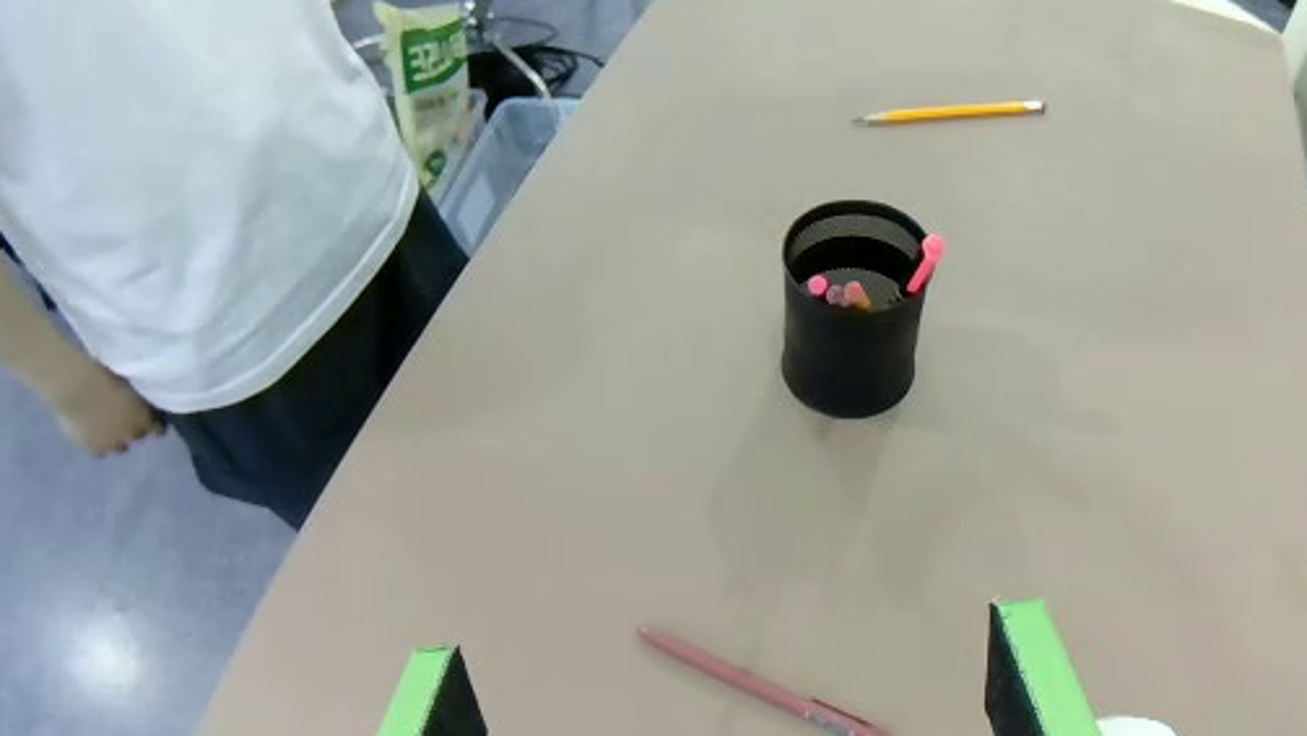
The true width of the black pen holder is 0.073 meters.
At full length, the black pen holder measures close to 0.125 meters.
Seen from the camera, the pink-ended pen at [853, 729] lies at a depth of 0.444 meters.
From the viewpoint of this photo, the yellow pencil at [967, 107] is 0.713 meters away.
